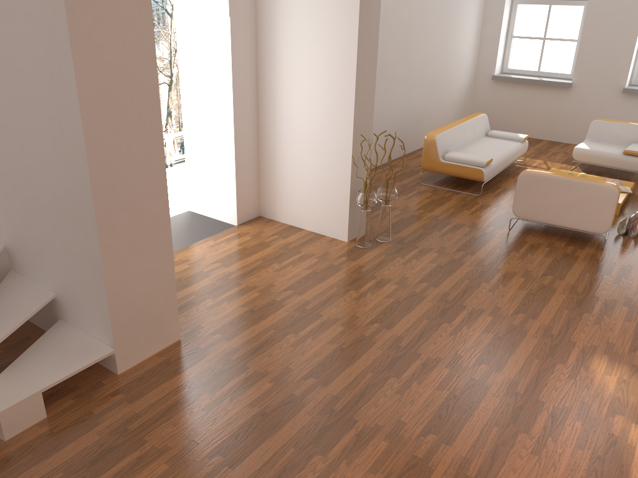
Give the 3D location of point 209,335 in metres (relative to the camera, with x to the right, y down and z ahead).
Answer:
(-0.76, 0.67, 3.81)

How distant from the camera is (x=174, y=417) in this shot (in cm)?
307

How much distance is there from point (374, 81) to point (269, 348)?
266cm

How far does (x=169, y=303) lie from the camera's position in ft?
11.8

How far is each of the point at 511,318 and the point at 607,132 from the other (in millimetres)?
5163

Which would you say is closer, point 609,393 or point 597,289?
point 609,393

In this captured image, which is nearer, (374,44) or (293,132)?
(374,44)

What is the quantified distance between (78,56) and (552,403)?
3201 millimetres

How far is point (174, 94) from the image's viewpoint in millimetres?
7252

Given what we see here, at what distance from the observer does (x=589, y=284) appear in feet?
15.3

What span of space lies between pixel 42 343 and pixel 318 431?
1763 mm

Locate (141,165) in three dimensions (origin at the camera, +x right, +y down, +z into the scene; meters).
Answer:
(-1.01, -0.42, 3.14)

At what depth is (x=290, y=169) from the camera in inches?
216

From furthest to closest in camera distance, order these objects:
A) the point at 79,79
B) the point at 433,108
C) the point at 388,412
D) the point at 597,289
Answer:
the point at 433,108 → the point at 597,289 → the point at 388,412 → the point at 79,79

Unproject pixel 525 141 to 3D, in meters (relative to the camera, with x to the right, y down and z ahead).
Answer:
(3.01, -1.42, 8.04)

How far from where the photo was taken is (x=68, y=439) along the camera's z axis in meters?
2.90

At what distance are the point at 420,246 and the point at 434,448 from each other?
2.63 metres

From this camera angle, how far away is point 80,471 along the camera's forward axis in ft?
8.86

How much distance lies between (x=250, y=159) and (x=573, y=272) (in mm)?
3216

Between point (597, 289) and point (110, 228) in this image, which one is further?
point (597, 289)

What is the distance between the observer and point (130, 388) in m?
3.28

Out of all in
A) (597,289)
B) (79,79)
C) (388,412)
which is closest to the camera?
(79,79)

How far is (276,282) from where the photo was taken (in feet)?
14.9
